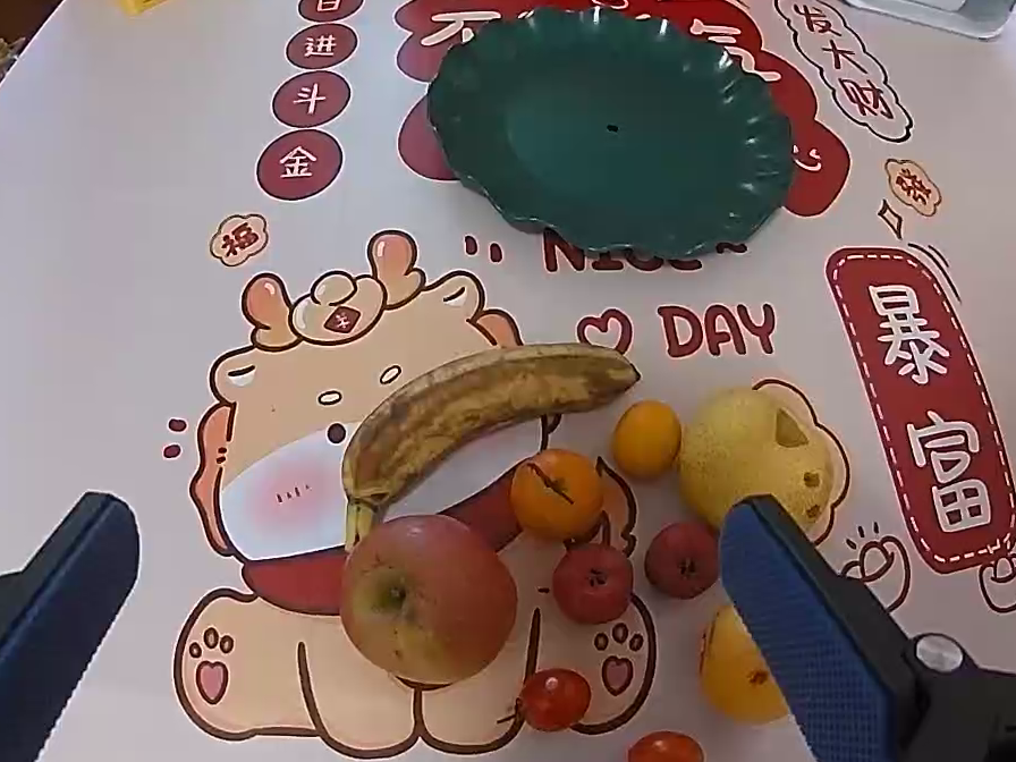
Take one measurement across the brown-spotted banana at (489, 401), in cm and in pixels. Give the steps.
Real size ~ 13.1 cm
Edges: (341, 477), (599, 346)
Size in pixels = sqrt((599 - 341)**2 + (477 - 346)**2) = 289 px
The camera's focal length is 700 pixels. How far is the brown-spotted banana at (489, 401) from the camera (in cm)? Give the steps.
Depth = focal length * real size / size in pixels = 700 * 13.1 / 289 = 31.7 cm
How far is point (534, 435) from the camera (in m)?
0.33
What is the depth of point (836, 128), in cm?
44.9
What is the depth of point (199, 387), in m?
0.35
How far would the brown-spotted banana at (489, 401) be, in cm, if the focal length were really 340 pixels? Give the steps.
Depth = focal length * real size / size in pixels = 340 * 13.1 / 289 = 15.4 cm
